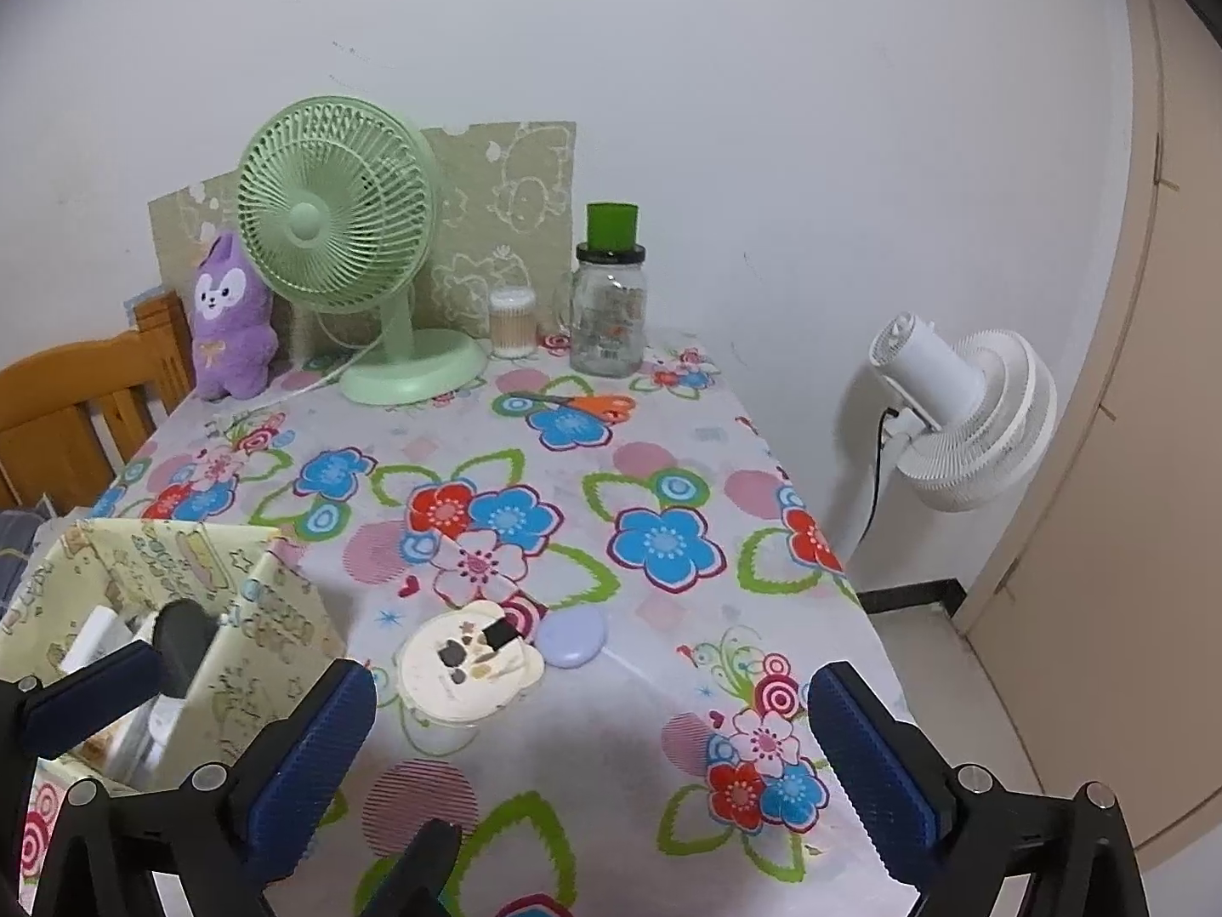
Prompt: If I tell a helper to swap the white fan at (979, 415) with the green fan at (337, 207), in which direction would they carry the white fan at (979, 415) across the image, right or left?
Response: left

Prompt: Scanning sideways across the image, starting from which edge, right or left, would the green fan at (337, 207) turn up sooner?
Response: left

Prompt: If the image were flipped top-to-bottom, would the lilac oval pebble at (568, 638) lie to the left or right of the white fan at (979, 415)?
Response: left

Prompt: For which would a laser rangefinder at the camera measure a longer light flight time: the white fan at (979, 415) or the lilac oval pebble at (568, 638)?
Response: the white fan

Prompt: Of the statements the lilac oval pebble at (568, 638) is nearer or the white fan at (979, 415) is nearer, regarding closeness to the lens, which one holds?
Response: the lilac oval pebble is nearer

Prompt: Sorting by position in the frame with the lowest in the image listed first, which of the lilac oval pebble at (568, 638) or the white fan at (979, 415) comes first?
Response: the lilac oval pebble

